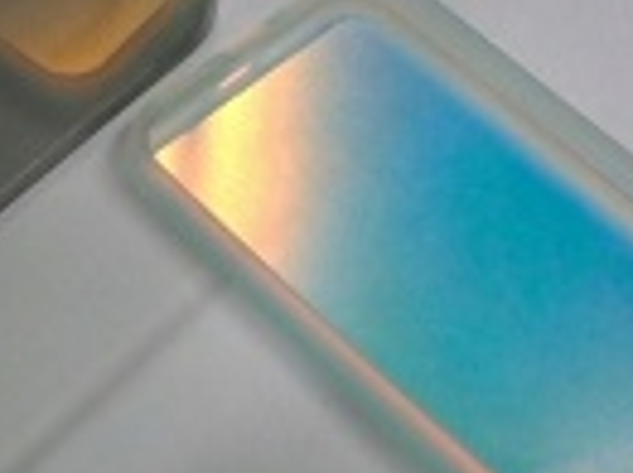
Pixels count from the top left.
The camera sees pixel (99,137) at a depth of 20.7 cm.
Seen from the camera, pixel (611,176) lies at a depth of 22.8 cm.
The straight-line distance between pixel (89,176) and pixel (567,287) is 9.2 cm.
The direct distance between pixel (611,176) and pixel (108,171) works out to 9.9 cm.
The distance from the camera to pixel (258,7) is 23.2 cm.
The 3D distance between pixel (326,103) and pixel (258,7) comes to 2.8 cm.
